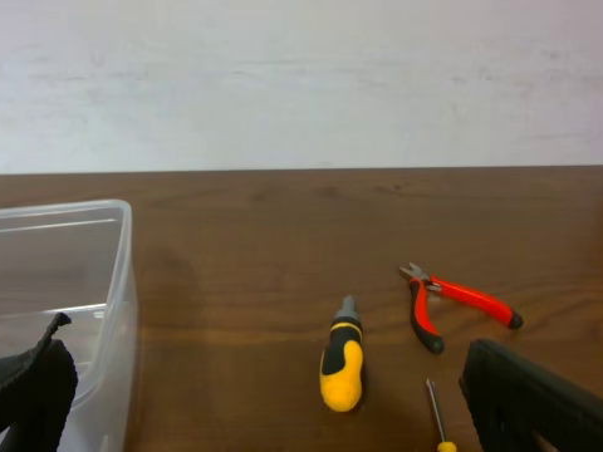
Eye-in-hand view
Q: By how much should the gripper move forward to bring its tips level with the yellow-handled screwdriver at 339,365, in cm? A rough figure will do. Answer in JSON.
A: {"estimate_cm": 13}
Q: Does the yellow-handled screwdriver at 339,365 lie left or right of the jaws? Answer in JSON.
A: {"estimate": "right"}
